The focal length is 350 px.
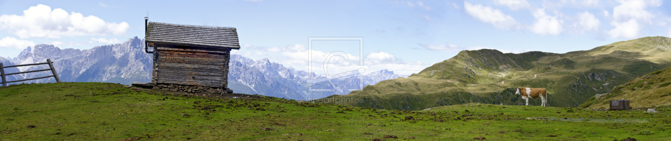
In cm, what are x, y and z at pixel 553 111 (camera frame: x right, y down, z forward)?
(1883, 355, 3034)

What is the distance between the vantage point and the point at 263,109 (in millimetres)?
26828

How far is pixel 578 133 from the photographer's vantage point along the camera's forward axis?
1802 cm

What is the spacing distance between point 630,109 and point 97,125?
1627 inches

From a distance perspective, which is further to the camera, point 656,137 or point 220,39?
point 220,39

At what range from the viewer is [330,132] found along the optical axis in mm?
19203

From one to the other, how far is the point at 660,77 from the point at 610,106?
17443mm

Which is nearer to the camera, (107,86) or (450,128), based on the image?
(450,128)

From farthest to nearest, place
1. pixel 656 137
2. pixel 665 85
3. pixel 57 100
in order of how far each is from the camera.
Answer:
1. pixel 665 85
2. pixel 57 100
3. pixel 656 137

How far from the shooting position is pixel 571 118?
2484cm

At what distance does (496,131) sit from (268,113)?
49.4 feet

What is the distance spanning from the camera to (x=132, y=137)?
54.3 ft

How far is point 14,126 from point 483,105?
37.7 meters

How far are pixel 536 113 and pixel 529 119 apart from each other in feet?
17.3

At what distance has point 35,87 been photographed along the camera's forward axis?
3167 centimetres

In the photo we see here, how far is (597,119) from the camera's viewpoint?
2408 centimetres

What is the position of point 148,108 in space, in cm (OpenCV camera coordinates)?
(-1293, 265, 2422)

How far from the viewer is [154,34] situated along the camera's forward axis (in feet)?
128

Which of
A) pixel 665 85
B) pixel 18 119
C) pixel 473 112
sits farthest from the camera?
pixel 665 85

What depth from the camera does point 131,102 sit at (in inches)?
1028

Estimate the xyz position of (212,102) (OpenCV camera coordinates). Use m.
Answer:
(-10.18, 2.68, 28.94)

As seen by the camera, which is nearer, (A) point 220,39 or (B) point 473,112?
(B) point 473,112

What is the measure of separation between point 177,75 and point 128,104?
1314 centimetres
